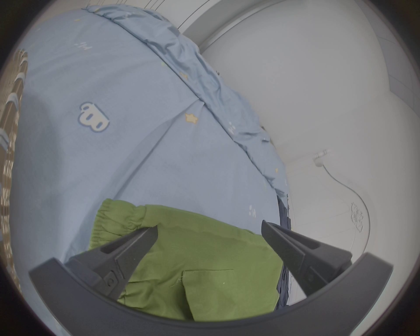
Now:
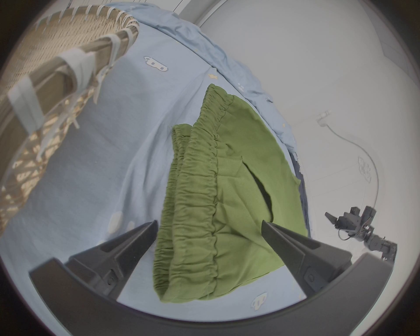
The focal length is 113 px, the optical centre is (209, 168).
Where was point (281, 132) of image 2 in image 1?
[272, 177]
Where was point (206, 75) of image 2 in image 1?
[177, 120]
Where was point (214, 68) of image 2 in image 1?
[202, 102]
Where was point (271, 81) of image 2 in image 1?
[272, 113]
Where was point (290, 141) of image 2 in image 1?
[282, 185]
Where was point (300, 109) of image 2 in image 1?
[297, 144]
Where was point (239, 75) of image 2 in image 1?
[233, 113]
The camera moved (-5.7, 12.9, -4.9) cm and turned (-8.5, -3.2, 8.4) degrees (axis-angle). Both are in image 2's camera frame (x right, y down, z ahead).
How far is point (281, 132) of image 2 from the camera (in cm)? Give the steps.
Same point in image 1: (272, 177)
Lens distortion: too large to triangulate
Estimated depth ≈ 57.1 cm
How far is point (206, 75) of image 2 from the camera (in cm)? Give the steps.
Same point in image 1: (177, 120)
Lens distortion: too large to triangulate
Estimated depth ≈ 25.4 cm
